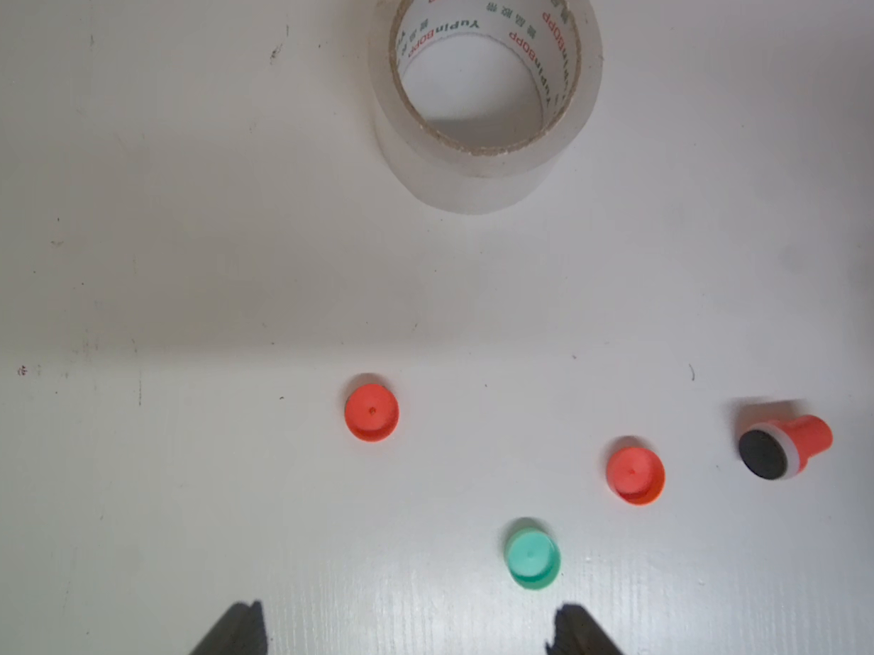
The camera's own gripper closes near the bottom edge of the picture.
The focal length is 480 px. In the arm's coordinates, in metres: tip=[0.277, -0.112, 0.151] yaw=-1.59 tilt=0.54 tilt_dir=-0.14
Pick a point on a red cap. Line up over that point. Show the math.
Red cap: at (370, 407)
Where the gripper would land: (389, 489)
Offset right in the picture ≈ -0.010 m
Offset up in the picture ≈ 0.039 m
Picture right, in the arm's axes = (cos(yaw), sin(yaw)) = (cos(-1.59), sin(-1.59)) = (-0.019, -1.000)
Picture up, in the arm's axes = (-sin(yaw), cos(yaw)) = (1.000, -0.019)
Move = offset right × picture right + offset up × picture up = -0.010 × (-0.019, -1.000) + 0.039 × (1.000, -0.019) = (0.039, 0.009) m
Goal = tip + move = (0.277, -0.112) + (0.039, 0.009) = (0.316, -0.103) m
Length of the move = √(0.039² + 0.009²) = 0.040 m
Lined up already (within 0.02 m)? 0.040 ≥ 0.02, so no
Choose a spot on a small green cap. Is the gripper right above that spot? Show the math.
Small green cap: at (531, 551)
Where the gripper would land: (389, 489)
Offset right in the picture ≈ 0.070 m
Offset up in the picture ≈ -0.029 m
Picture right, in the arm's axes = (cos(yaw), sin(yaw)) = (cos(-1.59), sin(-1.59)) = (-0.019, -1.000)
Picture up, in the arm's axes = (-sin(yaw), cos(yaw)) = (1.000, -0.019)
Move = offset right × picture right + offset up × picture up = 0.070 × (-0.019, -1.000) + (-0.029) × (1.000, -0.019) = (-0.030, -0.069) m
Goal = tip + move = (0.277, -0.112) + (-0.030, -0.069) = (0.247, -0.181) m
Length of the move = √((-0.030)² + (-0.069)²) = 0.075 m
Lined up (within 0.02 m)? 0.075 ≥ 0.02, so no
